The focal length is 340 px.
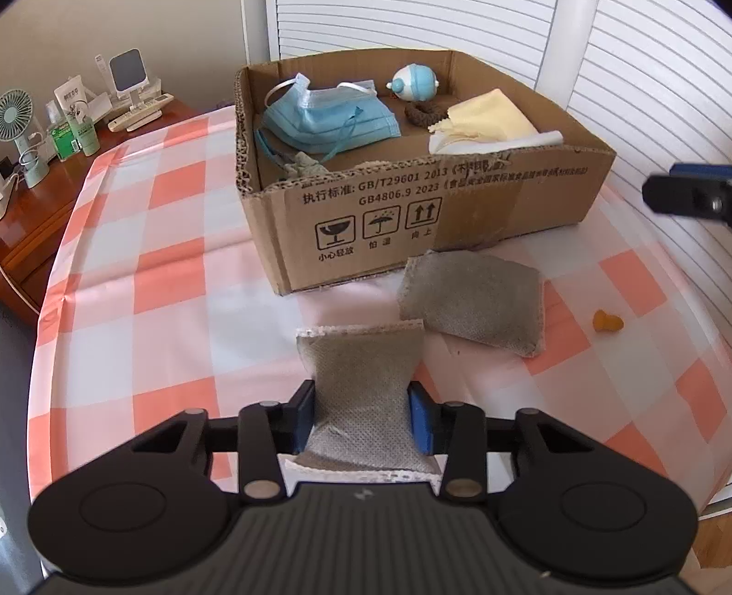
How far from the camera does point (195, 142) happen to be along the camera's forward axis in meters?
0.31

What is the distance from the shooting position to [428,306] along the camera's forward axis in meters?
0.19

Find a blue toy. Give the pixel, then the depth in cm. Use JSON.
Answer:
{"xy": [413, 83], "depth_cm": 31.0}

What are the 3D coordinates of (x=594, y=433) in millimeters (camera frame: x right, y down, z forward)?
(130, 76, 152)

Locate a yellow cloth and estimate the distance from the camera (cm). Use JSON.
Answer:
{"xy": [487, 120], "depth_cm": 25.6}

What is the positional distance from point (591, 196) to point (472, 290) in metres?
0.14

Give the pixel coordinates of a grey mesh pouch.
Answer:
(363, 362)

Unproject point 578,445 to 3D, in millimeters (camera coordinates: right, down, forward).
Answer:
(54, 37, 69)

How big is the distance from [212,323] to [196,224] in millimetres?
95

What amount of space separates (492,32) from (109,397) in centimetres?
61.6

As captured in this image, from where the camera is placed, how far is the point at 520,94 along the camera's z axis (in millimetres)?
261

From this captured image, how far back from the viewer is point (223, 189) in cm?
26.2

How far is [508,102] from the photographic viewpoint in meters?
0.23

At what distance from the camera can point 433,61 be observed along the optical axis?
33.0 cm

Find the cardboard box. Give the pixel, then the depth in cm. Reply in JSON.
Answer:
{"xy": [413, 214], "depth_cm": 17.8}

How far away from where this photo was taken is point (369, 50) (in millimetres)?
303

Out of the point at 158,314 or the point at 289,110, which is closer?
the point at 158,314

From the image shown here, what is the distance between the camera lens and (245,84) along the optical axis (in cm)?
26.0

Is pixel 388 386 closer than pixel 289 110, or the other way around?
pixel 388 386

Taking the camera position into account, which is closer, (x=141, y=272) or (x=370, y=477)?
(x=370, y=477)

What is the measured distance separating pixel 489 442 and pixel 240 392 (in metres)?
0.13
